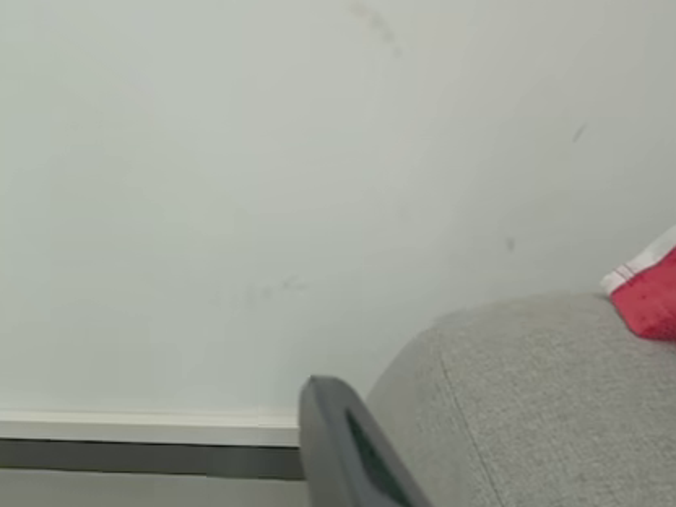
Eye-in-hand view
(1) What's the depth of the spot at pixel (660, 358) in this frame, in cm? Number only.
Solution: 37.9
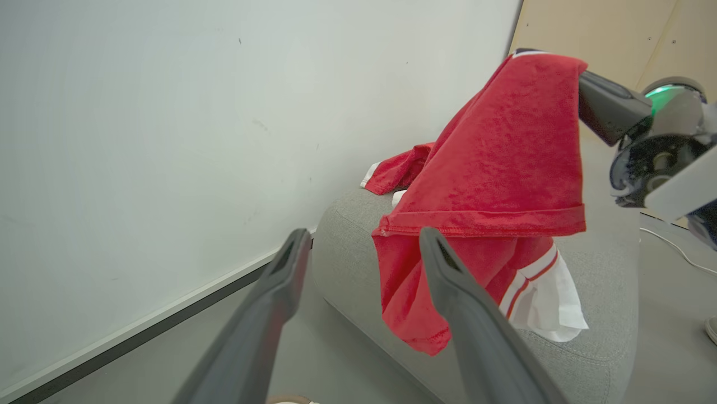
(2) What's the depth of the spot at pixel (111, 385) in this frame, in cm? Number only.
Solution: 53.6
